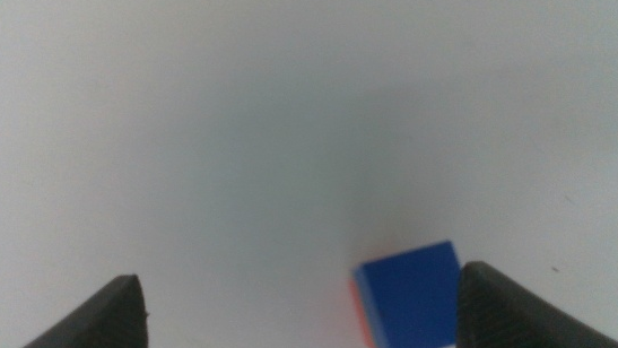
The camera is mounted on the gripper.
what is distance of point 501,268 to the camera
It's 16.3 inches away.
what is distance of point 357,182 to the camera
It's 17.1 inches away.
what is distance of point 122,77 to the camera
It's 17.7 inches away.
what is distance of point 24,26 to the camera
It's 18.1 inches away.
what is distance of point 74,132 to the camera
It's 17.0 inches away.
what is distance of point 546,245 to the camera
It's 16.5 inches away.
